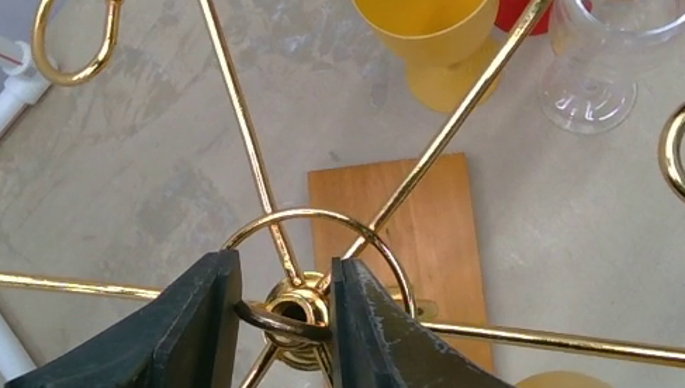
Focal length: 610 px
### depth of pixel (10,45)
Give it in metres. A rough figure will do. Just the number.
0.51

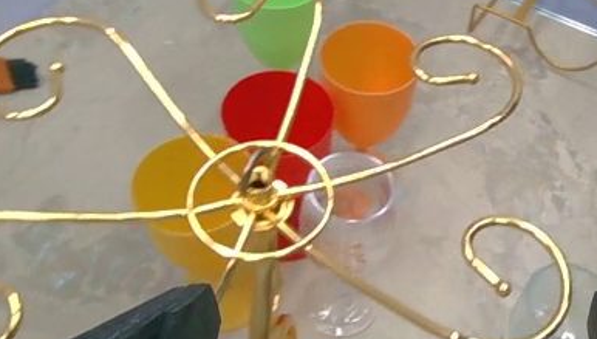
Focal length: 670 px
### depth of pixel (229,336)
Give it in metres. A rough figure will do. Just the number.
0.57

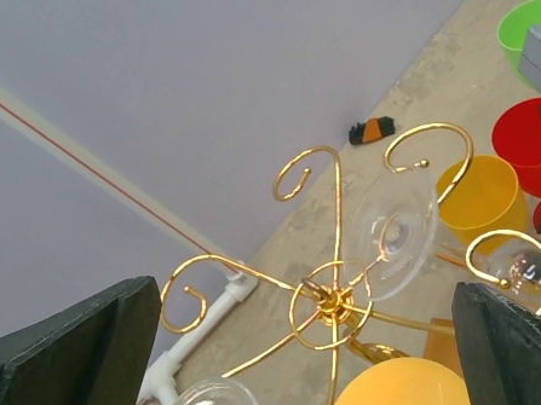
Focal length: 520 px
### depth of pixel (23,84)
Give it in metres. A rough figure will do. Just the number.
0.59

